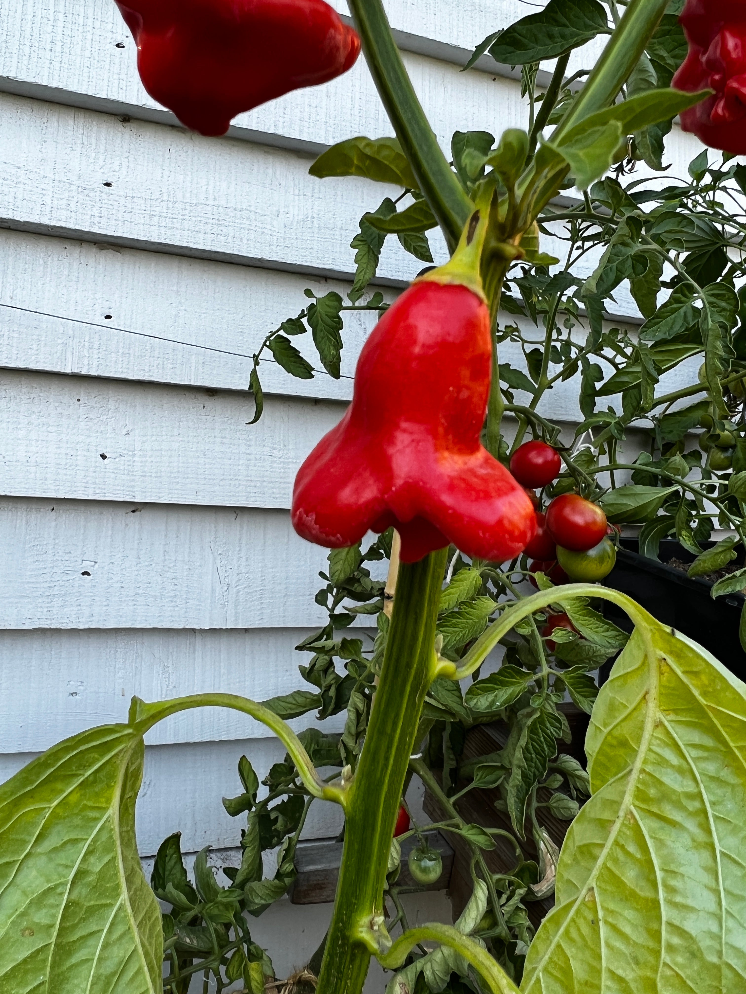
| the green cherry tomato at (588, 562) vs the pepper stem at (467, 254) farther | The green cherry tomato |
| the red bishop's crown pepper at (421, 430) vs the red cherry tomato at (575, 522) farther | The red cherry tomato |
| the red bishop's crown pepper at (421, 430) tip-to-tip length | 8 cm |
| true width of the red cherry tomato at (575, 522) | 3 cm |
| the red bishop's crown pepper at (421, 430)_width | 4 cm |
